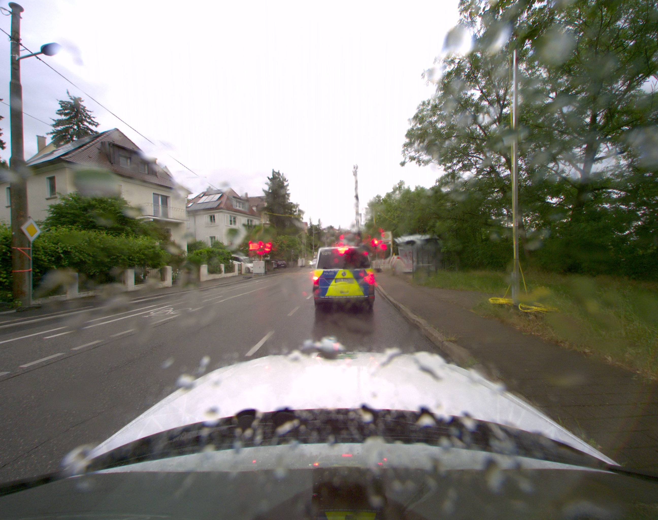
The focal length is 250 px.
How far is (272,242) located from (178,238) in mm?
9215

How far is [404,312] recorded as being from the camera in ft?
21.6

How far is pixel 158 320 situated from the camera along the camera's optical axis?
6.34 meters

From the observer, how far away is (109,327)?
18.6ft

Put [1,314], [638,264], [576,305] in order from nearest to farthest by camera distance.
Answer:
[576,305]
[1,314]
[638,264]

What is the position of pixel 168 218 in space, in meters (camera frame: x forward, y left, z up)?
(21.81, 14.60, 3.49)

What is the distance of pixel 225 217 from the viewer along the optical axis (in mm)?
34900

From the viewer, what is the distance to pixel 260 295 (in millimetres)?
10780

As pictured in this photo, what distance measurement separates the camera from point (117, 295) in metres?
10.5

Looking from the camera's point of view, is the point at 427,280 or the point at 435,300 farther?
the point at 427,280

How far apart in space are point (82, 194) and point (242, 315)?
14.7 metres

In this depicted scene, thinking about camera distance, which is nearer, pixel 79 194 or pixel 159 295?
pixel 159 295

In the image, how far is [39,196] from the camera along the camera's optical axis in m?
17.7

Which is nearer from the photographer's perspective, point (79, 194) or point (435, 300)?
point (435, 300)

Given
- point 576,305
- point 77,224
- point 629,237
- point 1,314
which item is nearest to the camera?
point 576,305

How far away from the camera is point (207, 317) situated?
21.9 feet

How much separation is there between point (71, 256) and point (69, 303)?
6.10 feet

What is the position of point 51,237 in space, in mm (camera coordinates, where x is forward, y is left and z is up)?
(8986, 10298, 754)

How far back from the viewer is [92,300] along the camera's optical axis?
30.8 feet

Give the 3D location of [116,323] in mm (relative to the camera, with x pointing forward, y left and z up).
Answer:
(5965, 5250, -1552)

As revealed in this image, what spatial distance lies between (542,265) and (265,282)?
15.5m

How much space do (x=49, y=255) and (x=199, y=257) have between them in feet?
30.4

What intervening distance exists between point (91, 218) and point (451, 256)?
83.6ft
